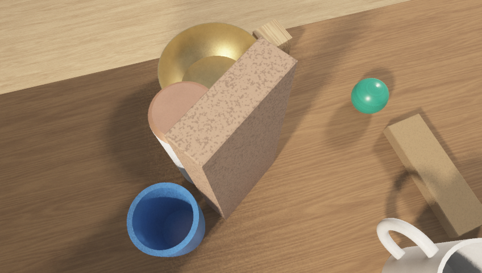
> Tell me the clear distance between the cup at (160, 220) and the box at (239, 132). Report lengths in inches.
0.3
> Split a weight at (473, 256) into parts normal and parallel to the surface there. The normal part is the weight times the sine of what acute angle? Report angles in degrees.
0
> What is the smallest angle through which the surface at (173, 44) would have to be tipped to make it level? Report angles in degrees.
84
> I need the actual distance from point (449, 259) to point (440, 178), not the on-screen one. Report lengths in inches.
3.0
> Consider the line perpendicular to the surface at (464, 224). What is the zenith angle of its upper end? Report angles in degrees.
0
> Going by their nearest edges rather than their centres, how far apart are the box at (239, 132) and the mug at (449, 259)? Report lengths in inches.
4.4
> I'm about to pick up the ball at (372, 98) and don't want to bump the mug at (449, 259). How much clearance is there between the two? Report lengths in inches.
4.8
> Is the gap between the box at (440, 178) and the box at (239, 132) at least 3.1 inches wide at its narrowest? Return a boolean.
true
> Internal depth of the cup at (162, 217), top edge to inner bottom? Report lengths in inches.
3.2
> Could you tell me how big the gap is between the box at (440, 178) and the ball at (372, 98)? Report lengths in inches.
0.7
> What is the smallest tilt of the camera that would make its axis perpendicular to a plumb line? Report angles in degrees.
68
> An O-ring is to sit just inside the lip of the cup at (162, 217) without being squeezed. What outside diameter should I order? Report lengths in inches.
1.9
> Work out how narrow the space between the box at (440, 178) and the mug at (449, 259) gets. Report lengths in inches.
0.8
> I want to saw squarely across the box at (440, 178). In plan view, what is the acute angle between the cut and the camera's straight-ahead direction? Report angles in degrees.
67
